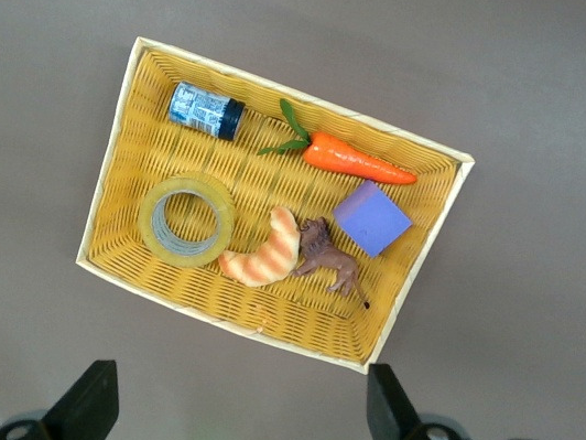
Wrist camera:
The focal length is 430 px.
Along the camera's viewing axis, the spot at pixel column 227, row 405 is 61.4 centimeters out.
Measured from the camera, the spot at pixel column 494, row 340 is 58.7 centimeters away.
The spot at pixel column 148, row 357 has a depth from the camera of 59.7 centimeters.
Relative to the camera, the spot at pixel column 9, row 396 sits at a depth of 61.2 centimeters.
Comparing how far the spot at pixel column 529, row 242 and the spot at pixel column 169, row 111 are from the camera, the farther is the spot at pixel column 529, row 242.
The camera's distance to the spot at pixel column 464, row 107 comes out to 52.0 centimeters.
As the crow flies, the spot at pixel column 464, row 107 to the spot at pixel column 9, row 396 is 74.9 centimeters.
